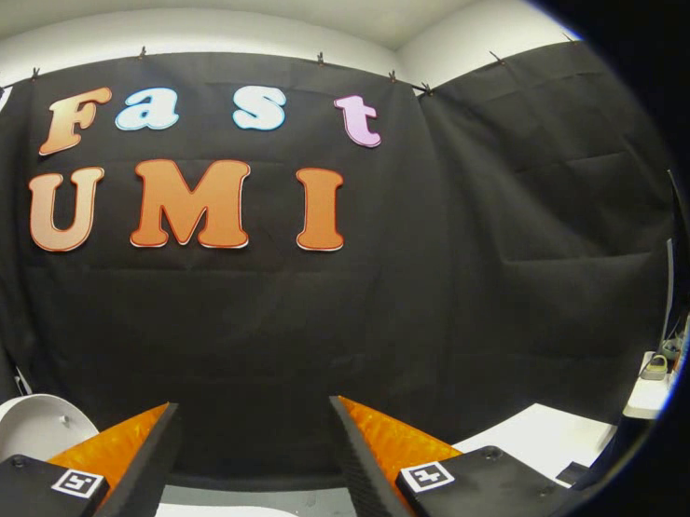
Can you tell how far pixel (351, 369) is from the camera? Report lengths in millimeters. 1089 millimeters
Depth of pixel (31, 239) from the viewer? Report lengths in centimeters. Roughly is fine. 68 centimeters
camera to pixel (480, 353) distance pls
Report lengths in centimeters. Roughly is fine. 114 centimeters
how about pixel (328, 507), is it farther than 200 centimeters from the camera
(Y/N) N
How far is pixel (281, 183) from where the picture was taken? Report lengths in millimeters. 1056 millimeters
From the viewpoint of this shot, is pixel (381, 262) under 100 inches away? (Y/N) Y
